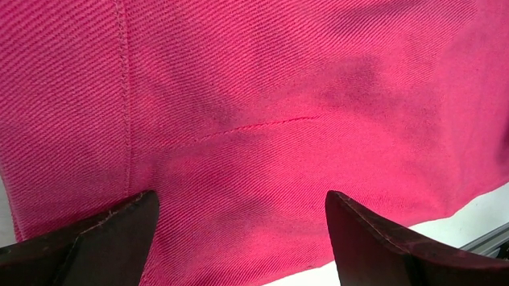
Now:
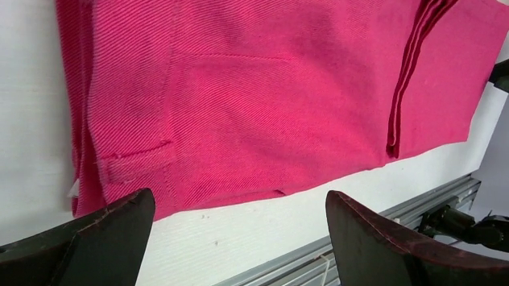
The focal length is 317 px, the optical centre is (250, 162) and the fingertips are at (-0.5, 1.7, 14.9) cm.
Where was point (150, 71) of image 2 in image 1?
[101, 178]
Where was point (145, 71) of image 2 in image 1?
[94, 180]
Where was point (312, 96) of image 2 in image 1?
[352, 153]
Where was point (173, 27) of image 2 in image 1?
[128, 128]
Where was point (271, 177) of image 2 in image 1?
[296, 254]
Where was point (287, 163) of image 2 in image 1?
[317, 236]
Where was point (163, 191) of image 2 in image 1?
out of view
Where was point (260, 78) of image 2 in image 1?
[275, 147]
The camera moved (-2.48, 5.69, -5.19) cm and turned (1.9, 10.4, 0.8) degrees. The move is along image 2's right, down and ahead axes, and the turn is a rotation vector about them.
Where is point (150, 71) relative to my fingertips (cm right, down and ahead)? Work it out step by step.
Same point in image 1: (101, 178)
Lens distortion: small
Corrected for the turn = (101, 178) rotated by (-1.9, -10.4, -0.8) degrees = (23, 194)
Shift in x = 23 - 150 = -127 px
Pixels from centre = 23 - 250 = -227 px
Depth = (focal length × move right - pixels from centre × move ahead) / shift = (317 × (-2.48) - (-227) × (-5.19)) / (-127) = (-786.16 - 1178.13) / (-127) = -1964.29 / (-127) = 15.5 cm
Right of the camera = (x - centre x) × depth / focal length = (150 - 250) × 15.5 / 317 = -4.9 cm
Down from the camera = (y - centre y) × depth / focal length = (71 - 162) × 15.5 / 317 = -4.4 cm
Offset = (right, down, depth) - fingertips = (-4.9, -4.4, 15.5) - (-0.5, 1.7, 14.9) = (-4.4, -6.1, 0.6) cm
Between the fingers? no
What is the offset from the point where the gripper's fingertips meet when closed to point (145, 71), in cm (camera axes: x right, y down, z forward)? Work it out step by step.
Same point in image 1: (94, 180)
Lens distortion: small
Corrected for the turn = (94, 180) rotated by (-1.9, -10.4, -0.8) degrees = (14, 196)
Shift in x = 14 - 145 = -131 px
Pixels from centre = 14 - 250 = -236 px
Depth = (focal length × move right - pixels from centre × move ahead) / shift = (317 × (-2.48) - (-236) × (-5.19)) / (-131) = (-786.16 - 1224.84) / (-131) = -2011 / (-131) = 15.4 cm
Right of the camera = (x - centre x) × depth / focal length = (145 - 250) × 15.4 / 317 = -5.1 cm
Down from the camera = (y - centre y) × depth / focal length = (71 - 162) × 15.4 / 317 = -4.4 cm
Offset = (right, down, depth) - fingertips = (-5.1, -4.4, 15.4) - (-0.5, 1.7, 14.9) = (-4.6, -6.1, 0.5) cm
Between the fingers? no
